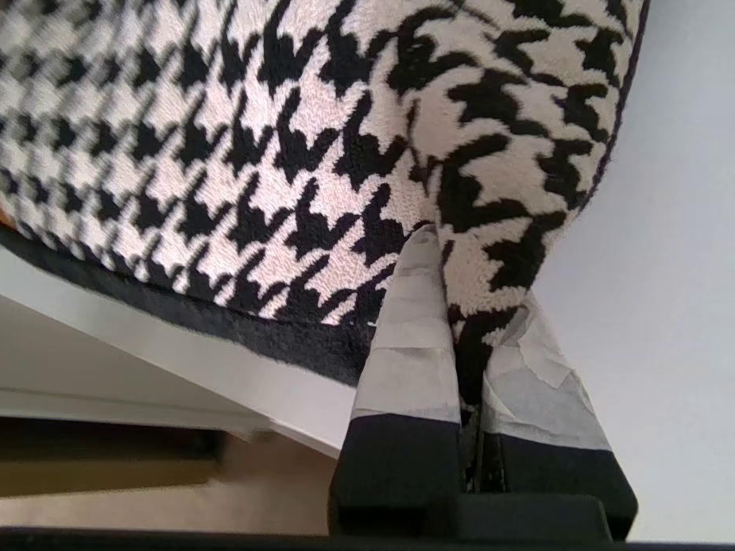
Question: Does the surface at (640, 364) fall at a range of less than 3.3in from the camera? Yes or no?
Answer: No.

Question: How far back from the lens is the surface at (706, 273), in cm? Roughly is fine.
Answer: 20cm.

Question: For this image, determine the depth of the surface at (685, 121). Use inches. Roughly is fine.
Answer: 9in.

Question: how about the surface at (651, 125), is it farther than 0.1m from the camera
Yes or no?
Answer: Yes.

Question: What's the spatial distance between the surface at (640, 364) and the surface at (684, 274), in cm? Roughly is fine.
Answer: 4cm.

